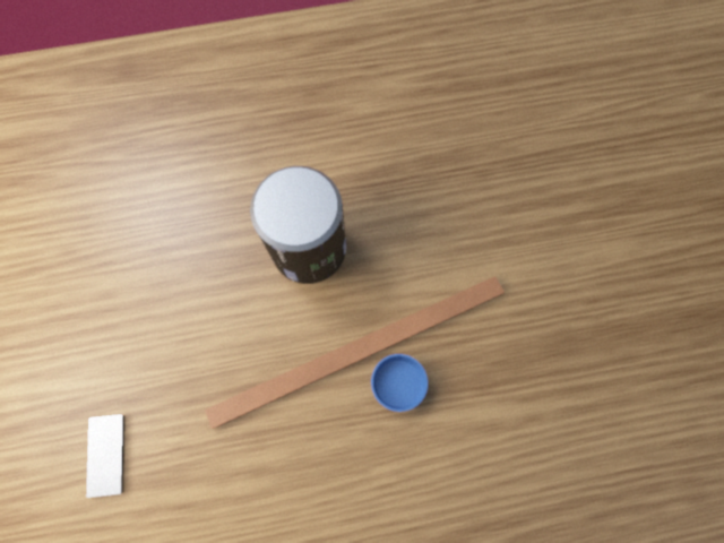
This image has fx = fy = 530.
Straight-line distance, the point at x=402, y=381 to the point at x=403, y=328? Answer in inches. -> 2
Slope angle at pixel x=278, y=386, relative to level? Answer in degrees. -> 0
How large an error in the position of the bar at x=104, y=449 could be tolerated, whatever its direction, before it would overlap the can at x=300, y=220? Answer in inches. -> 8
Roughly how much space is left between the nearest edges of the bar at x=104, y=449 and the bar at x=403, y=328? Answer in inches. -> 3
